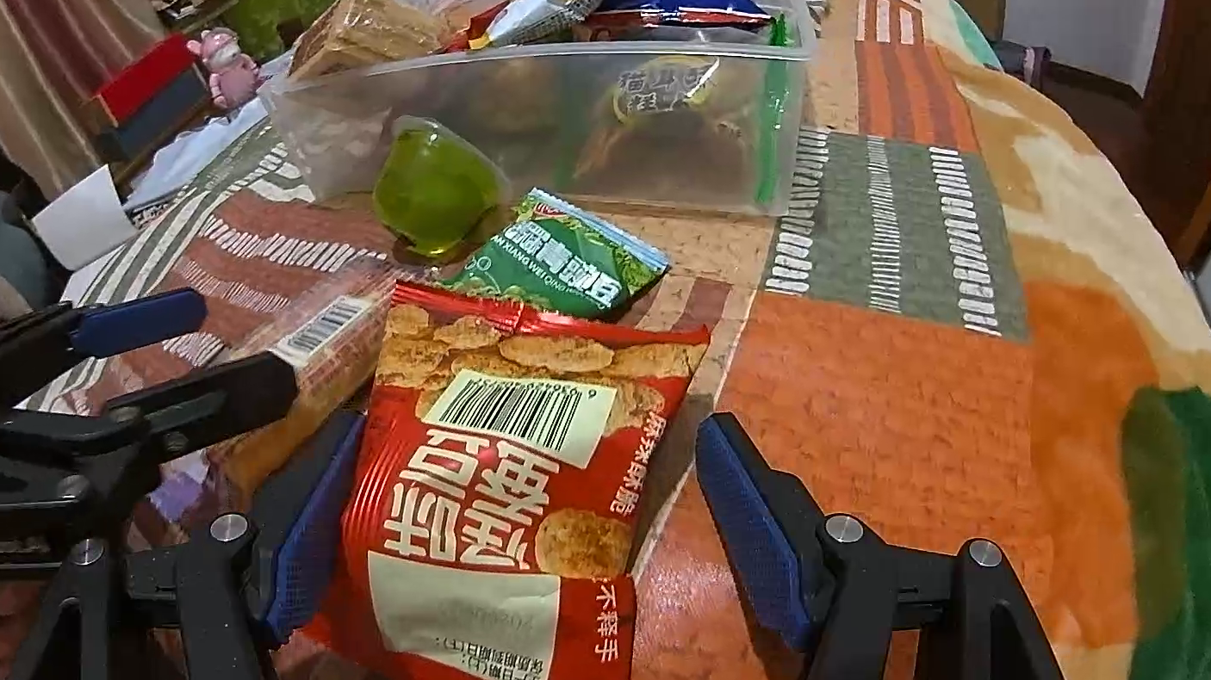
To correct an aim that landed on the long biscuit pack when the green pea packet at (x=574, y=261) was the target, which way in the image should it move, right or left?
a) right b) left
a
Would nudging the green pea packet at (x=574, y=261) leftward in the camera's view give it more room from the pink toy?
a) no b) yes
a
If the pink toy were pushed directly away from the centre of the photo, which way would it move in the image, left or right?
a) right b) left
b
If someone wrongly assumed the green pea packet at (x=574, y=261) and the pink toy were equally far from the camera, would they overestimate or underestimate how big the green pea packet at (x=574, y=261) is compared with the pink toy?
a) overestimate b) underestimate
a
